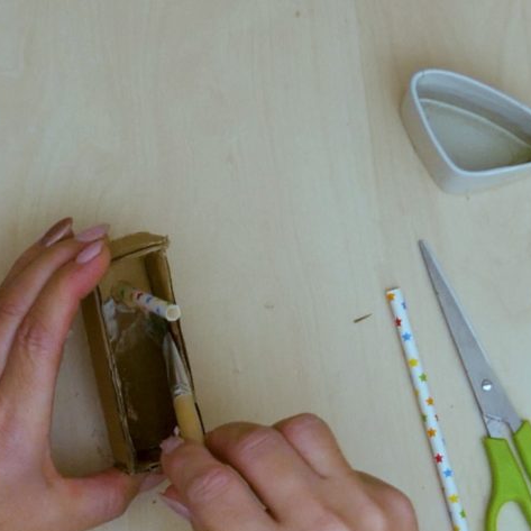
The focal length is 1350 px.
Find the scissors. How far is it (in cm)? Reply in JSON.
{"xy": [529, 458], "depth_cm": 62.1}
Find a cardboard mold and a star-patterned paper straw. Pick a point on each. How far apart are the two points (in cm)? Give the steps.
Cardboard mold: at (133, 353), depth ≈ 59.4 cm
Star-patterned paper straw: at (435, 435), depth ≈ 61.9 cm
Gap in the image plane ≈ 14.4 cm
Depth gap = 61.9 - 59.4 = 2.5 cm
Total distance = √(gap in the image plane² + depth gap²) = √(14.4² + 2.5²) = 14.6 cm
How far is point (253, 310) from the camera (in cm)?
62.4
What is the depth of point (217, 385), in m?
0.619
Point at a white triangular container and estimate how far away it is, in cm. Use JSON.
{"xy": [483, 109], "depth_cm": 64.0}
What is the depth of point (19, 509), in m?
0.566
